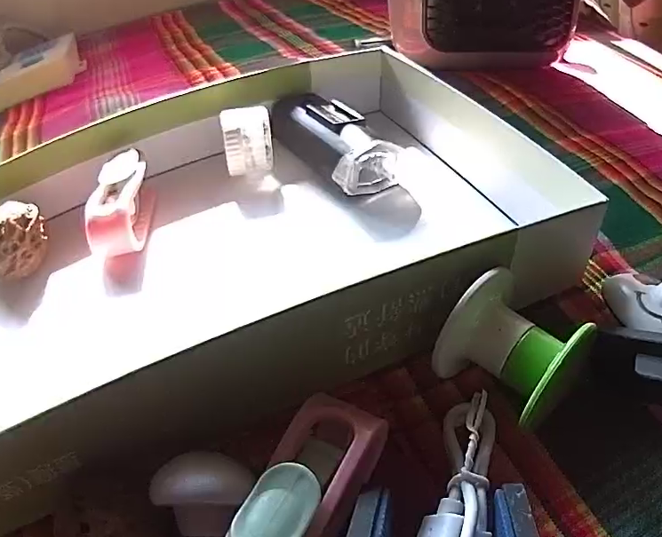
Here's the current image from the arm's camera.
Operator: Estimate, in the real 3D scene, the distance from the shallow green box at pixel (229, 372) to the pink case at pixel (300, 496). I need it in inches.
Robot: 1.4 inches
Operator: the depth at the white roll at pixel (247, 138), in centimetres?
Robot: 21.3 centimetres
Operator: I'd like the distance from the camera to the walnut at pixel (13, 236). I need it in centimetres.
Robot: 18.3 centimetres
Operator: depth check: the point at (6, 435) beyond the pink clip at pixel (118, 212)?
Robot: nope
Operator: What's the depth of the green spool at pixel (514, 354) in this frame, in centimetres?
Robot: 12.6 centimetres
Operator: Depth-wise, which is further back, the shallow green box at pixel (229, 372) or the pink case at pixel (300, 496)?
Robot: the shallow green box
